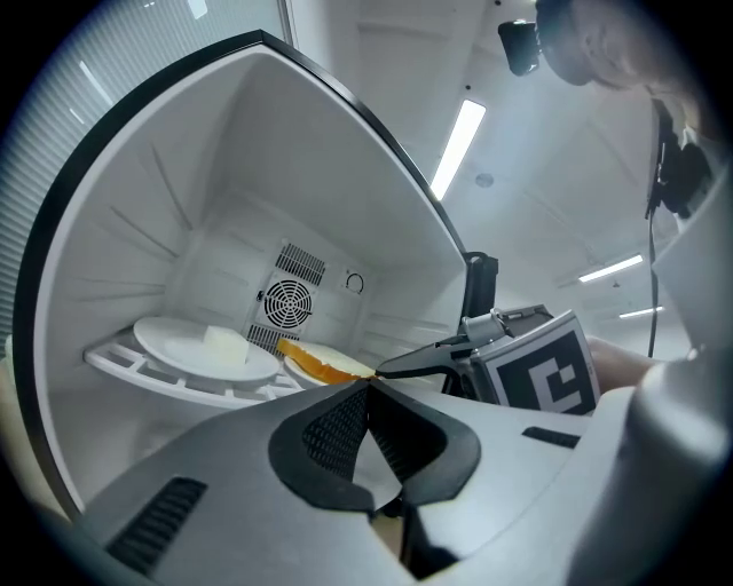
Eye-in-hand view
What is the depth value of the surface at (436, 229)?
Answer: The camera is 0.213 meters from the surface at (436, 229).
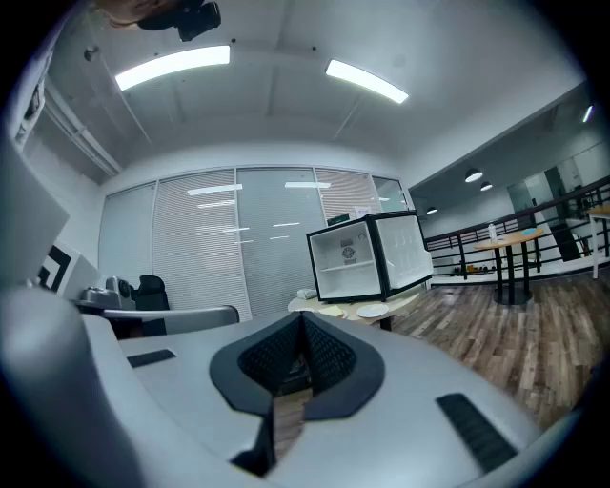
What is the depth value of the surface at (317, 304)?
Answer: The camera is 0.942 meters from the surface at (317, 304).
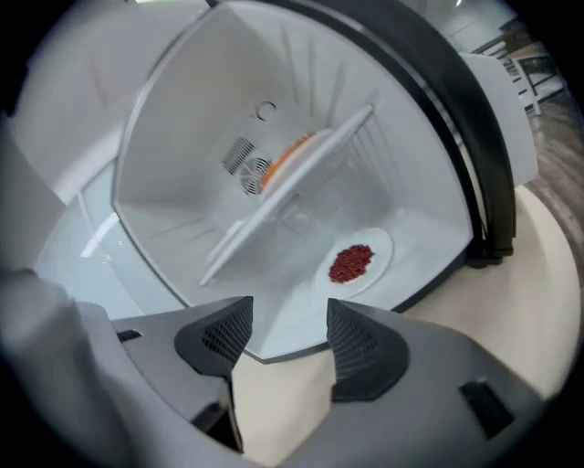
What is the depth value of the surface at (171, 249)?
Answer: The camera is 0.215 meters from the surface at (171, 249).
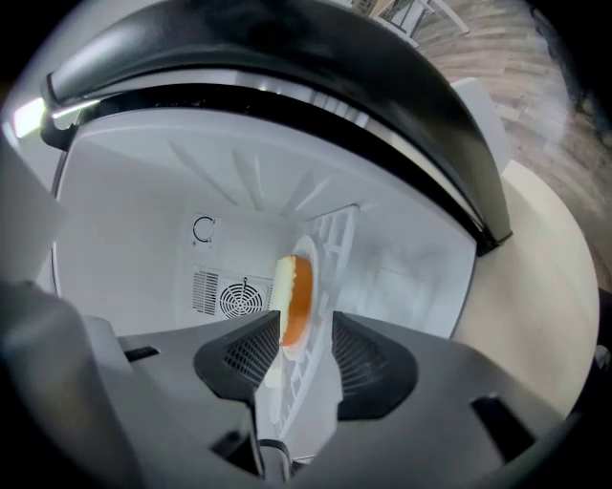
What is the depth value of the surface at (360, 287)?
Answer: The camera is 0.310 meters from the surface at (360, 287).
